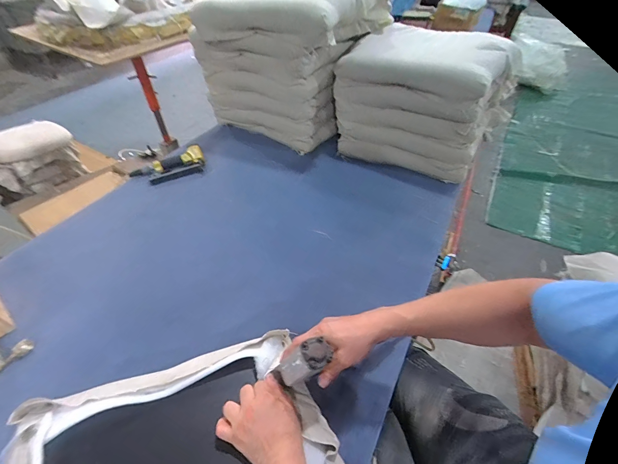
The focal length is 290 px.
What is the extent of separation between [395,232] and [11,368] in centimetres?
91.7

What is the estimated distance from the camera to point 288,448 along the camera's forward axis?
41.2cm

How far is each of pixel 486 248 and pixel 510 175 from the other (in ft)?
2.49

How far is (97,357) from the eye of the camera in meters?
0.61

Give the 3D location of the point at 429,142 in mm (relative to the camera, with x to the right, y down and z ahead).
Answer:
(386, -287, 941)

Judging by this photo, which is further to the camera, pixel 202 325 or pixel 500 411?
pixel 202 325

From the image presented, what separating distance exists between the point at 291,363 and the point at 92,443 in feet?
1.08

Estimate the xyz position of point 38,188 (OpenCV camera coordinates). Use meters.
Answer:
(-1.614, -0.257, 1.763)

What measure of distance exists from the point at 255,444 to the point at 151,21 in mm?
1456

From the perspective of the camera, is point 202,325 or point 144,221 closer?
point 202,325

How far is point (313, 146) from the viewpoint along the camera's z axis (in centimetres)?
109.5

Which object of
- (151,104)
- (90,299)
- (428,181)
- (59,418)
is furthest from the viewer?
(151,104)

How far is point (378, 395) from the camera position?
56.3cm

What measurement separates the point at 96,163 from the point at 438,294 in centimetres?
240.7

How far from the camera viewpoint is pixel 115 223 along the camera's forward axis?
0.86 m

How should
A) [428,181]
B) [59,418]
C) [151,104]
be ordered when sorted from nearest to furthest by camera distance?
1. [59,418]
2. [428,181]
3. [151,104]

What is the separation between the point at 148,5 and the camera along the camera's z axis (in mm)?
1162

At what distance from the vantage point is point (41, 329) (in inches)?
24.86

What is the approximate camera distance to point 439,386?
58.1cm

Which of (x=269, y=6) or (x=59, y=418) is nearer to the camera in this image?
(x=59, y=418)

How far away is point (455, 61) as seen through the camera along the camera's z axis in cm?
94.7

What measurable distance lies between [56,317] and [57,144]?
1623 mm

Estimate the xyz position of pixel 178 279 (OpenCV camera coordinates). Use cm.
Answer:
(-33.7, 12.1, 76.1)
